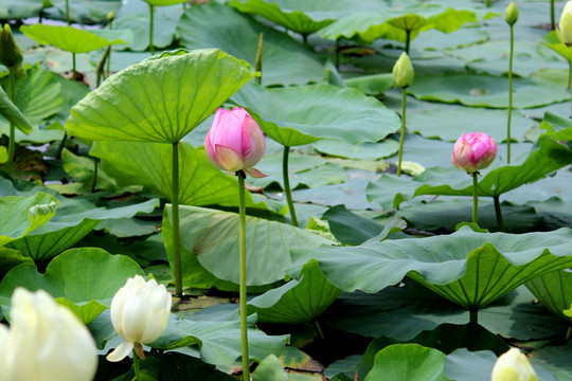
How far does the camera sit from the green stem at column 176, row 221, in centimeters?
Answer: Somewhere near 204.5 centimeters.
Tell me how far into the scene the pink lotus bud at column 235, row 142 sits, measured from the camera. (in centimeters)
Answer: That's 162.7 centimeters.
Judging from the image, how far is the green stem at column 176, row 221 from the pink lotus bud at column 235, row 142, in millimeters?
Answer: I get 455 millimeters.
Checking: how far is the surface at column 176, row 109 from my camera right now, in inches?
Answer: 74.5 inches from the camera.
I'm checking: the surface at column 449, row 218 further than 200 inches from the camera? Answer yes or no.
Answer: no
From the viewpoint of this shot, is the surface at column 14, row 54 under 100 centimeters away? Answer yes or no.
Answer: no
